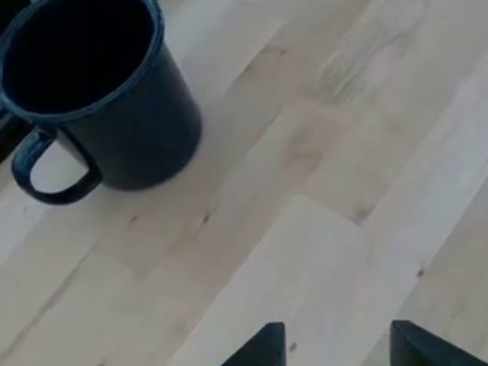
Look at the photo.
Along the approach axis, how far is the dark blue handled mug near (88, 81) ahead of the jaws? (Unit: inches) Reply in plain English.
=> Looking down the gripper's axis, the fingertips are behind the dark blue handled mug near (88, 81) by 9 inches.
to reach the dark blue handled mug near (88, 81) do the jaws go right? True or false?
=> false
Given the wrist camera frame, should the end effector be moved up or down to point directly at the dark blue handled mug near (88, 81)? Reply in plain English.
=> For pointing at the dark blue handled mug near (88, 81), the required shift in the wrist image is up.
